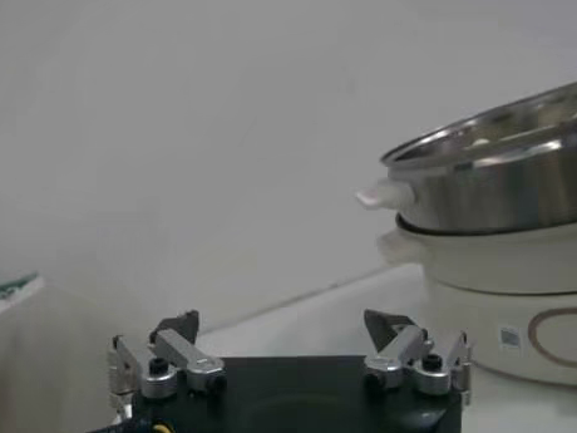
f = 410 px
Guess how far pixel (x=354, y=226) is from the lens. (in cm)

I'd say 74.5 centimeters.

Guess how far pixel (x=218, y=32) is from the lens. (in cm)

I'd say 68.2 centimeters.

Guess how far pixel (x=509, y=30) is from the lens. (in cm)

I'd say 70.4 centimeters.

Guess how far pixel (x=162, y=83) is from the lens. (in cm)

I'd say 69.0 centimeters.

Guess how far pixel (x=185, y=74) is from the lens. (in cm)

I'd say 69.0 centimeters.

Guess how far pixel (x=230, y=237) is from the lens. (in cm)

I'd say 73.7 centimeters.

